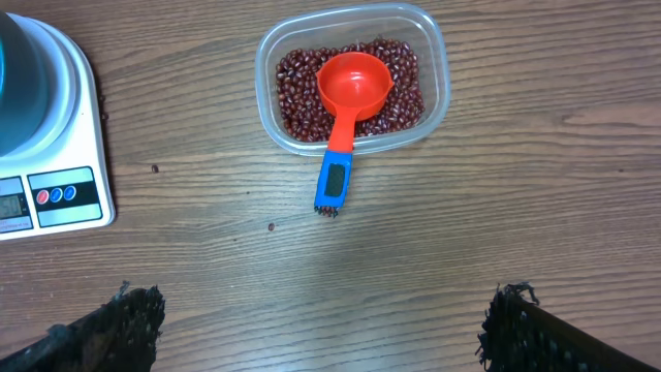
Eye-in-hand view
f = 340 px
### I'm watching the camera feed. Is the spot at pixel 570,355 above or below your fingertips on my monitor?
below

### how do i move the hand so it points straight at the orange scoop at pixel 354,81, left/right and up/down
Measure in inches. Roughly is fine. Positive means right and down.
(1, -1)

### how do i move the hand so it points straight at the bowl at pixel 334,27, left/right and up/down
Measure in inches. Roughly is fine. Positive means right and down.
(0, -3)

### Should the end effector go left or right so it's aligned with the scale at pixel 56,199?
left

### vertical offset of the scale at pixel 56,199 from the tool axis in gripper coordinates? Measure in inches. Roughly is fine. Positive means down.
3

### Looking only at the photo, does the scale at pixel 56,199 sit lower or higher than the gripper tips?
higher

